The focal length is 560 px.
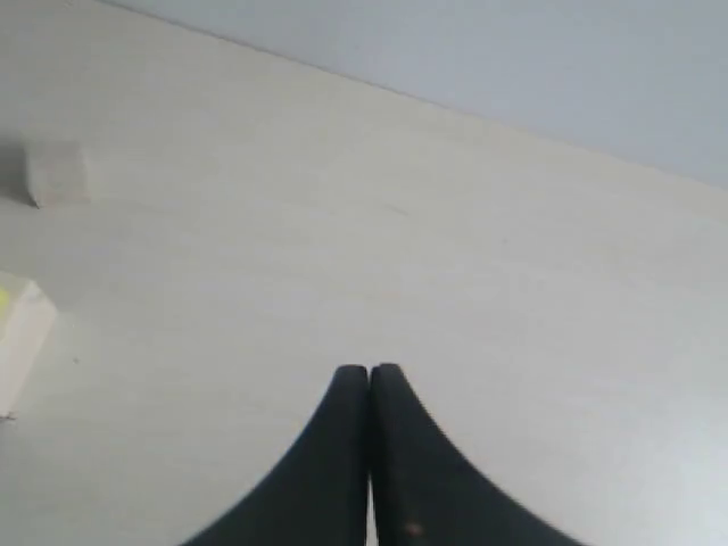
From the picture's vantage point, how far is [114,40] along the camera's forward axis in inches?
21.60

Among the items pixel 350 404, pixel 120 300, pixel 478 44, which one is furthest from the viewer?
pixel 478 44

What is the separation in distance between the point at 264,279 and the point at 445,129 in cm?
26.2

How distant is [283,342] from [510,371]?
0.207 metres

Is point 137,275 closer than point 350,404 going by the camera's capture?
No

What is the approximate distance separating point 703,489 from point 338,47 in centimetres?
53.7

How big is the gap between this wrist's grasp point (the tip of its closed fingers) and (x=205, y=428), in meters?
0.347

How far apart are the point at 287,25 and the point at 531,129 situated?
28.3 centimetres

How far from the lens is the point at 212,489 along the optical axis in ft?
1.360

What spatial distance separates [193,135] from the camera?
526 mm

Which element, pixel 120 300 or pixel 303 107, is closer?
pixel 120 300

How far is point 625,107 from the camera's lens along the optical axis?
1.869ft

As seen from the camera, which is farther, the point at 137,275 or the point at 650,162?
the point at 650,162

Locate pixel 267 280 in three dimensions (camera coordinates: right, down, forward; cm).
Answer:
(-8.2, 2.6, 48.7)

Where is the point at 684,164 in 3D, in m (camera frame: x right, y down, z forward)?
(0.362, -0.097, 0.637)

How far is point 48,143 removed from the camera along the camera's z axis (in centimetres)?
48.6

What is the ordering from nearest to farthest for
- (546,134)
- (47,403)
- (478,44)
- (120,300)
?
(47,403) → (120,300) → (478,44) → (546,134)

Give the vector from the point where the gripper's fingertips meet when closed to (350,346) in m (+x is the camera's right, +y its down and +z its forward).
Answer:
(-0.011, 0.049, 0.363)

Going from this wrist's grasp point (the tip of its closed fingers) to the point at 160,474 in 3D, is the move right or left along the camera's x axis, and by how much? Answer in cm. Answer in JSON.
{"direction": "left", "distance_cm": 14.7}

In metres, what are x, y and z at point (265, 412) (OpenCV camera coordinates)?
(-0.076, 0.128, 0.445)

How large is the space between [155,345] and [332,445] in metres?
0.395

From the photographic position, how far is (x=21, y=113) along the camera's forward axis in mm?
493

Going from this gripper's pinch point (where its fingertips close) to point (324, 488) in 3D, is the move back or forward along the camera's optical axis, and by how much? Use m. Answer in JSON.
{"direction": "back", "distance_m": 0.047}

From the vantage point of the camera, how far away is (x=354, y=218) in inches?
21.00

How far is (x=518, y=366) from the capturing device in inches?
20.27

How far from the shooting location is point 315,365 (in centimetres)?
46.9

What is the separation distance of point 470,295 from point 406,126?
0.630 feet
